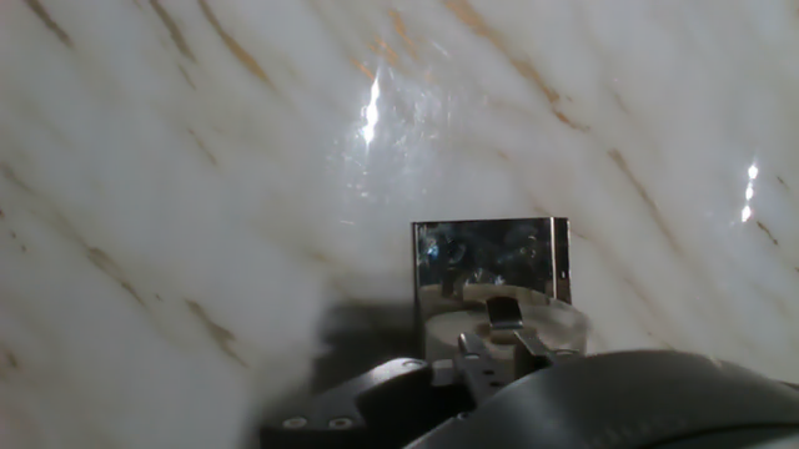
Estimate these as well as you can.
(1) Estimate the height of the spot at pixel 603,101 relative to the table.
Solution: 0.0cm.
